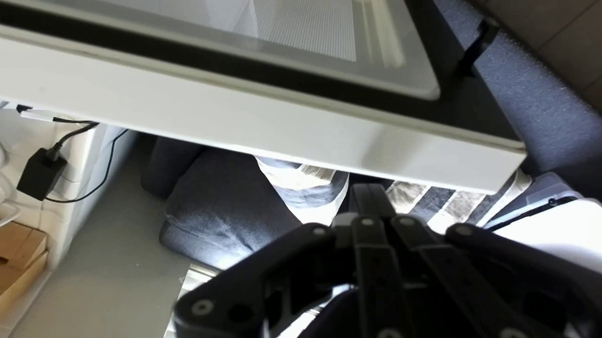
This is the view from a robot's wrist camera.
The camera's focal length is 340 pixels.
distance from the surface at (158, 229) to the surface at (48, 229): 0.297 m
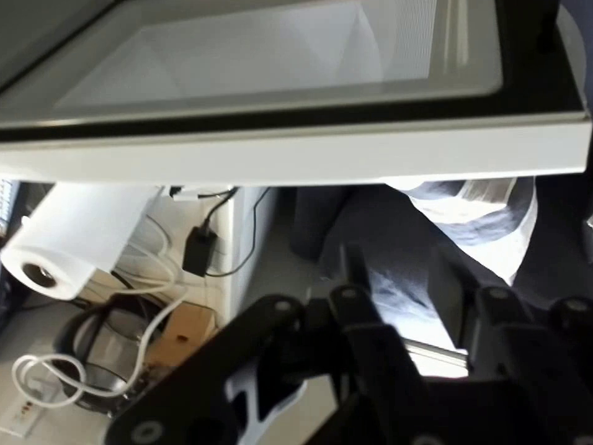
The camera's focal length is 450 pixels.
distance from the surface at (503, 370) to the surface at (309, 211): 0.995 m
